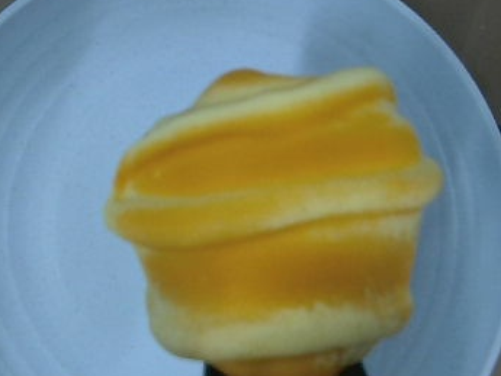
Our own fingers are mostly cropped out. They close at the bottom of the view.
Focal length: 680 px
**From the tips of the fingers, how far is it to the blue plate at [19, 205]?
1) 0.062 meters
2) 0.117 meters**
2) 0.117 meters

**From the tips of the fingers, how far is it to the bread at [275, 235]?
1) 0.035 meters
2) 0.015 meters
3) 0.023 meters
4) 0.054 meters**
4) 0.054 meters

